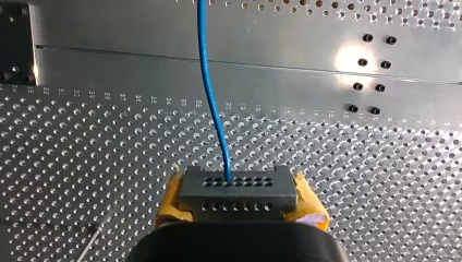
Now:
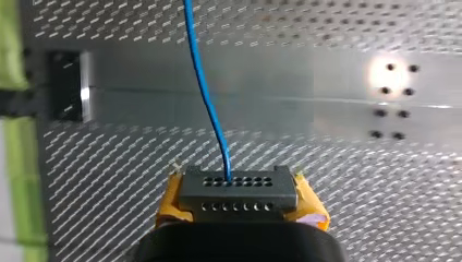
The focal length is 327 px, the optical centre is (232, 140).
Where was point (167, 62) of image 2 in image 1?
[131, 21]
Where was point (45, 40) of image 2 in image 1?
out of view
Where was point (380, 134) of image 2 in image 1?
[356, 108]
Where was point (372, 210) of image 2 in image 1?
[346, 186]
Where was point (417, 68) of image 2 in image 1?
[394, 40]
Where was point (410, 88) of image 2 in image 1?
[386, 61]
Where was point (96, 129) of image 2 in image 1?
[48, 94]
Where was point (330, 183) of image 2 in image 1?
[305, 159]
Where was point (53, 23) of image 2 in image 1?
out of view
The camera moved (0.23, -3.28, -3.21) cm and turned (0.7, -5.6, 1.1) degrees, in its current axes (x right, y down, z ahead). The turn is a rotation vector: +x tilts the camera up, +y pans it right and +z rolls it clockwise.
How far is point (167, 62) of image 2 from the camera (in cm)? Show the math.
Same point in image 1: (131, 21)
Lens distortion: small
Without the rotation = (131, 21) rotated by (-0.7, 5.6, -1.1) degrees = (163, 30)
Parallax in y = 30 − 62 = -32 px
Pixels from centre = 30 − 140 = -110 px
Depth = (focal length × move down − pixels from centre × move ahead) / parallax = (327 × (-3.28) − (-110) × (-3.21)) / (-32) = (-1072.56 − 353.1) / (-32) = -1425.66 / (-32) = 44.6 cm
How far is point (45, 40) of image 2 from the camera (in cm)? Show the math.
Same point in image 1: out of view, so can't triangulate
Depth by eye ≈ 45.8 cm
